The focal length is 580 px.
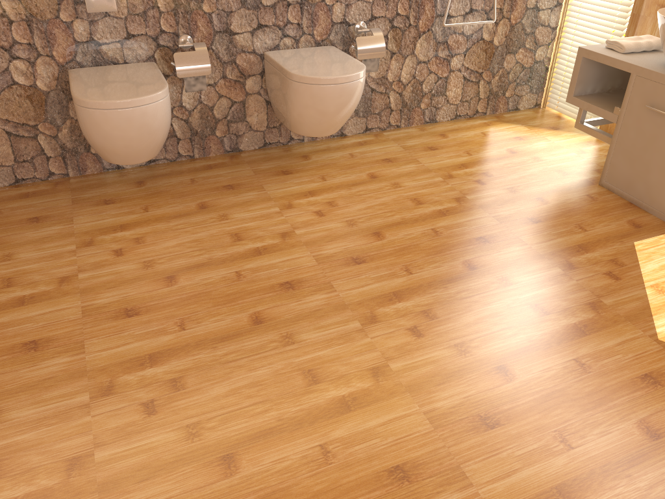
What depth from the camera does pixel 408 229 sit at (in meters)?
2.40

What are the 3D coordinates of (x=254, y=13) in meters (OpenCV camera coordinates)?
(-0.36, -1.10, 2.68)

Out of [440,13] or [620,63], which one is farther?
[440,13]

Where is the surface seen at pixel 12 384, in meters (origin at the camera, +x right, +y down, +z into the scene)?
(-0.91, 0.38, 1.64)

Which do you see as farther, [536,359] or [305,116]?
[305,116]

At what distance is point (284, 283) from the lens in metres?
2.06

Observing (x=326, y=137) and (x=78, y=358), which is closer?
(x=78, y=358)

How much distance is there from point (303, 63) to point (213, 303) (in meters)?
1.25

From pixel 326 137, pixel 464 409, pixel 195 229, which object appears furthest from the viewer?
pixel 326 137

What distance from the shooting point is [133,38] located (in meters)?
2.53

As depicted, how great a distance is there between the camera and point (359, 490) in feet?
4.50

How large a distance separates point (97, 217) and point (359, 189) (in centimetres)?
116

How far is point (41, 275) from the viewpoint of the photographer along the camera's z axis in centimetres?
209

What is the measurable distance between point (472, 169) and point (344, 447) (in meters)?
1.82

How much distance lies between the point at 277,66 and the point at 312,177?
21.0 inches

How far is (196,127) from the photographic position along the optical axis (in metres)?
2.85

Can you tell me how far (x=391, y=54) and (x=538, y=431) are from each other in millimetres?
2175

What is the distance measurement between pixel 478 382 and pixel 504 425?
0.16m

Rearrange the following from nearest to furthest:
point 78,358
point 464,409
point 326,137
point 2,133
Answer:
point 464,409 → point 78,358 → point 2,133 → point 326,137

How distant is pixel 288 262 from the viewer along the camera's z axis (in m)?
2.18

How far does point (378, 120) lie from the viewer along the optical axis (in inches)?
128

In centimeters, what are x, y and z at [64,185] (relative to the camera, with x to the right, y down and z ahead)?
(-125, -30, 269)

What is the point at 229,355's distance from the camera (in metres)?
1.75
